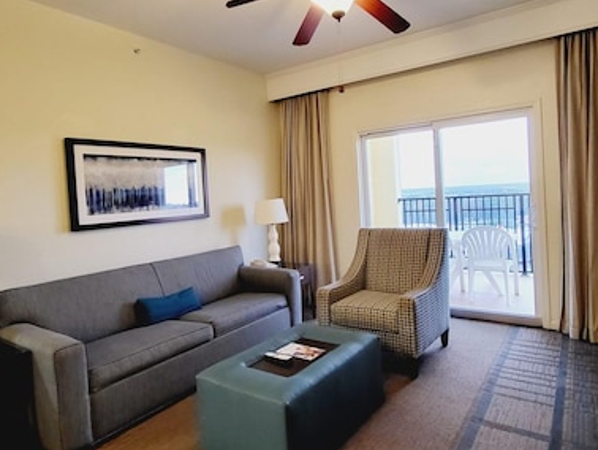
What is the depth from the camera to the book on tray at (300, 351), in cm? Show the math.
Edges: (272, 351), (324, 353)
True size across the view ≈ 28.5 cm
Size in pixels = sqrt((324 - 272)^2 + (353 - 351)^2) = 52 px
Focal length ≈ 400 px
Depth = focal length * true size / size in pixels = 400 * 28.5 / 52 = 219.2 cm
